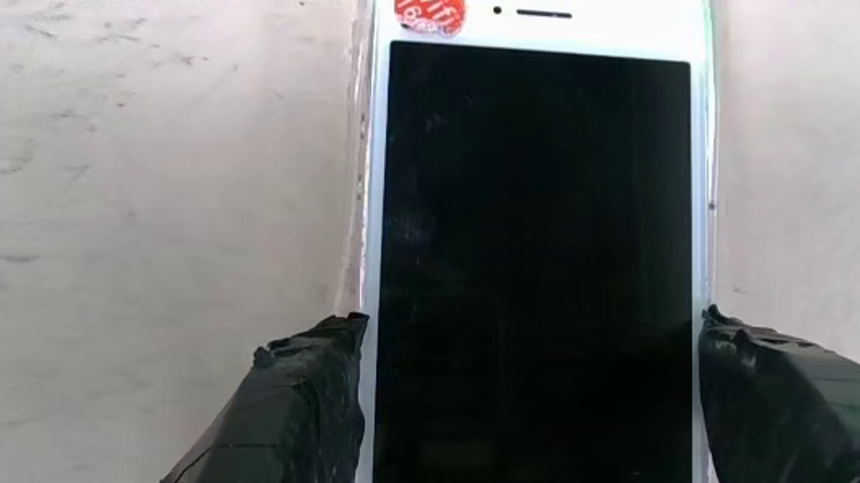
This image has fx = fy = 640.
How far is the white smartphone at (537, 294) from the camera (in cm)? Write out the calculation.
True span ~ 5.4 cm
Edge pixels: (359, 292), (708, 296)
Span in pixels = sqrt((708 - 359)**2 + (296 - 292)**2) = 349 px
Distance from the camera = focal length * true span / span in pixels = 640 * 5.4 / 349 = 9.9 cm
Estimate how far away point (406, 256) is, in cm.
9.7
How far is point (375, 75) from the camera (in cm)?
10.0
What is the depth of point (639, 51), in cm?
10.4
